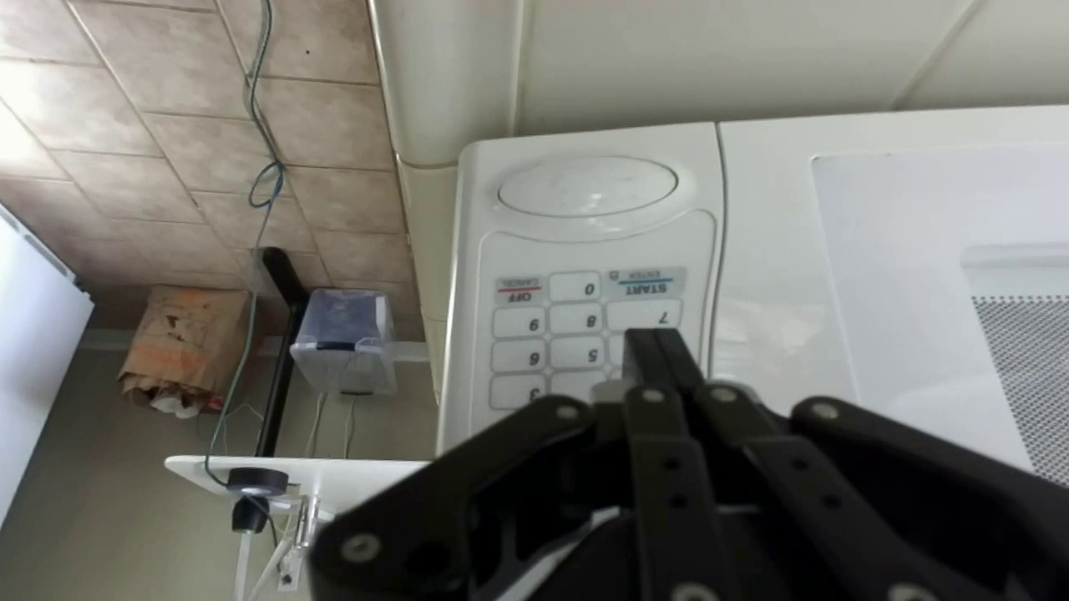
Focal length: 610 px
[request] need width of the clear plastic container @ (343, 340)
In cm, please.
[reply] 32.5
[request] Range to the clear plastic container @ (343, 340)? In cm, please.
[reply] 217.5
